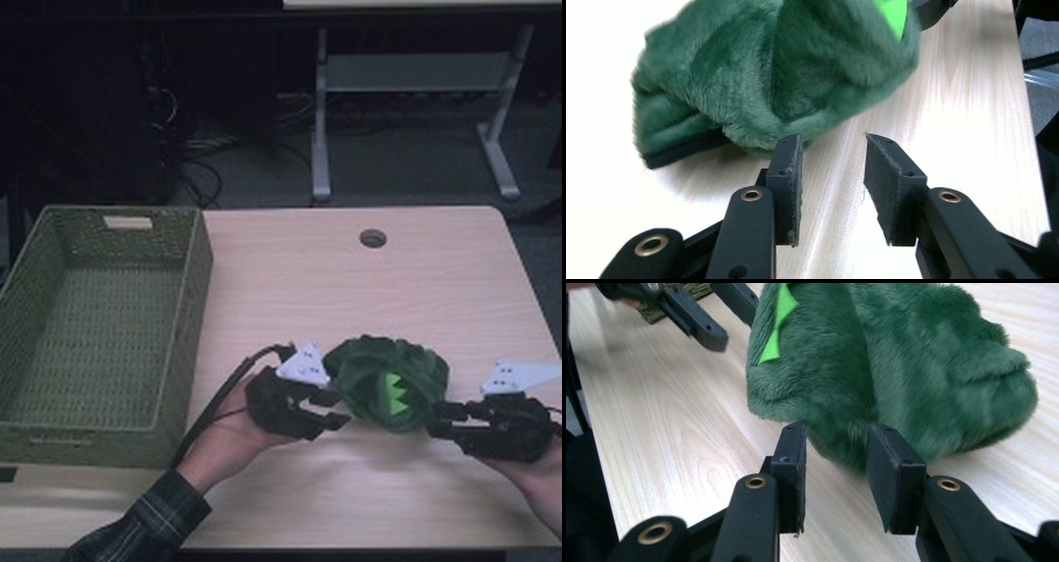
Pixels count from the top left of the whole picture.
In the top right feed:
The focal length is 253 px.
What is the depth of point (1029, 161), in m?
0.18
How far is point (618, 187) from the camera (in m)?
0.16
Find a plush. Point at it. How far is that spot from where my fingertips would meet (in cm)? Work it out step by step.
Where the fingertips would meet: at (834, 156), depth ≈ 11.4 cm
Plush: at (770, 74), depth ≈ 14.2 cm
Forward = object depth - fingertip depth = 14.2 - 11.4 = 2.8 cm
Right of the fingertips ≈ -3.4 cm
Down from the fingertips ≈ -4.4 cm
Distance = √(forward² + right² + down²) = √(2.8² + (-3.4)² + (-4.4)²) = 6.2 cm
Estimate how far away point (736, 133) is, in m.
0.14
